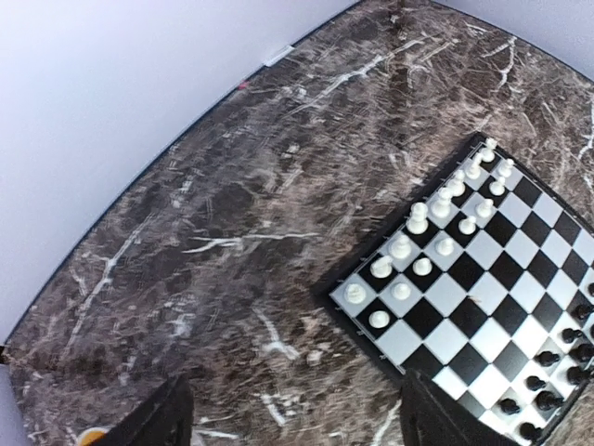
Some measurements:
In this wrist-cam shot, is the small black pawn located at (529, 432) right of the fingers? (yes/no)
Yes

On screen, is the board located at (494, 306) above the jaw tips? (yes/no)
Yes.

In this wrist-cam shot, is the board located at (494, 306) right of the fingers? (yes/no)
Yes

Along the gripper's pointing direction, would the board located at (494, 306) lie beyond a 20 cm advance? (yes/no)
No

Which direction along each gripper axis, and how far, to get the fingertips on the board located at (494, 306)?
It's 19.3 cm to the right, 8.8 cm down and 14.0 cm forward in the gripper's frame.

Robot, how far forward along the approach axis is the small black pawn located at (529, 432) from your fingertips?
Still 3.6 cm.

